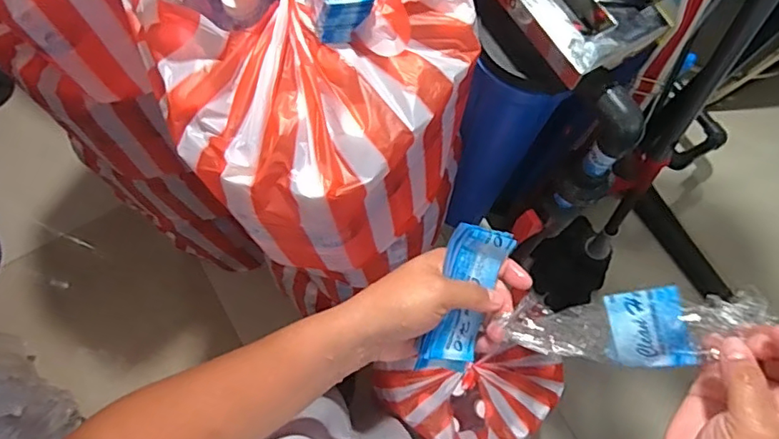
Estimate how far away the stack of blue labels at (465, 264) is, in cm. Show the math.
Endpoints: (487, 228), (436, 367)
Real span ≈ 10.7 cm
Span in pixels = √((487 - 436)² + (367 - 228)²) = 148 px
Focal length ≈ 540 px
Distance = focal length · real span / span in pixels = 540 · 10.7 / 148 = 39.0 cm
